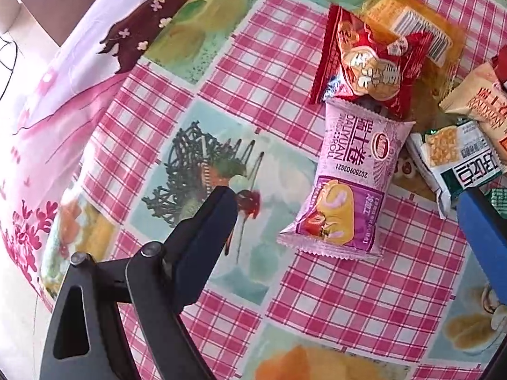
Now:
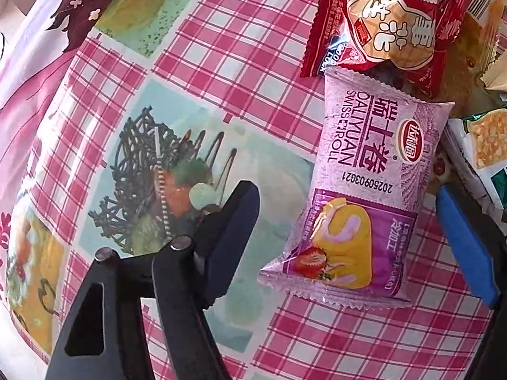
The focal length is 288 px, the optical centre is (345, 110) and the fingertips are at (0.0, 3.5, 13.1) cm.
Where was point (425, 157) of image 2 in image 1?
[390, 156]
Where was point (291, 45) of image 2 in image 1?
[302, 80]
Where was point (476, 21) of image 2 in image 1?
[435, 63]
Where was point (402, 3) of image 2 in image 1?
[376, 57]
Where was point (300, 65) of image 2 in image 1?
[308, 95]
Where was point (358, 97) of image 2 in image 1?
[347, 118]
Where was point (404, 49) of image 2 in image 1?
[378, 86]
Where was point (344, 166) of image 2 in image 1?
[337, 160]
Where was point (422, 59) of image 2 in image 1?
[391, 92]
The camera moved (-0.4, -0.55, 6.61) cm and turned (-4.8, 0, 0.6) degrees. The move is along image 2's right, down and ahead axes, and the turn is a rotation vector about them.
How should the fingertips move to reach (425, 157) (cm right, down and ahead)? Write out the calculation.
Same point in image 1: (390, 156)
Lens distortion: small
With the camera's turn undone = (390, 156) rotated by (4.8, 0, -0.6) degrees = (390, 131)
Shift in x = 390 − 425 = -35 px
Pixels from centre = 390 − 345 = 45 px
Depth = (focal length × move right − pixels from centre × move ahead) / shift = (288 × (-0.4) − 45 × 6.61) / (-35) = (-115.2 − 297.45) / (-35) = -412.65 / (-35) = 11.8 cm
Right of the camera = (x − centre x) × depth / focal length = (425 − 345) × 11.8 / 288 = 3.3 cm
Down from the camera = (y − centre y) × depth / focal length = (157 − 110) × 11.8 / 288 = 1.9 cm
Offset = (right, down, depth) − fingertips = (3.3, 1.9, 11.8) − (0.0, 3.5, 13.1) = (3.3, -1.6, -1.3) cm
Would closing now pinch that exact spot? maybe
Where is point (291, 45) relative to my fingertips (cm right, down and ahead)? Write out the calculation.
Same point in image 1: (302, 80)
Lens distortion: too large to triangulate
Estimated depth ≈ 15.6 cm
Right of the camera ≈ -3.0 cm
Down from the camera ≈ -3.7 cm
Offset = (right, down, depth) − fingertips = (-3.0, -3.7, 15.6) − (0.0, 3.5, 13.1) = (-3.0, -7.2, 2.5) cm
Would closing now pinch that exact spot? no
